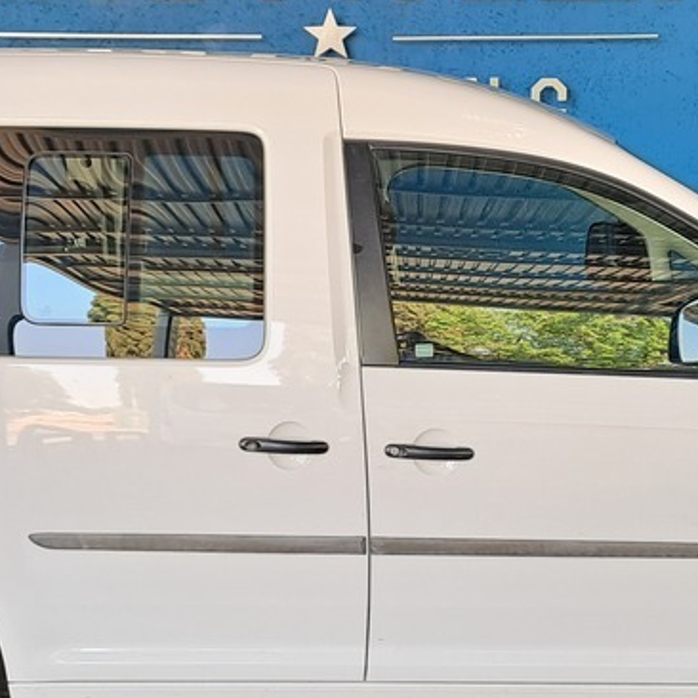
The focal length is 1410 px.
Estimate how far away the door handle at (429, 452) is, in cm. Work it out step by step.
Edge pixels: (384, 451), (474, 455)
Real span ≈ 20.1 cm
Span in pixels = √((474 - 384)² + (455 - 451)²) = 90 px
Distance from the camera = focal length × real span / span in pixels = 1410 × 20.1 / 90 = 314.9 cm
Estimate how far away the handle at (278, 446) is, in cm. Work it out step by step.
Edge pixels: (238, 444), (328, 449)
Real span ≈ 20.0 cm
Span in pixels = √((328 - 238)² + (449 - 444)²) = 90 px
Distance from the camera = focal length × real span / span in pixels = 1410 × 20.0 / 90 = 313.3 cm
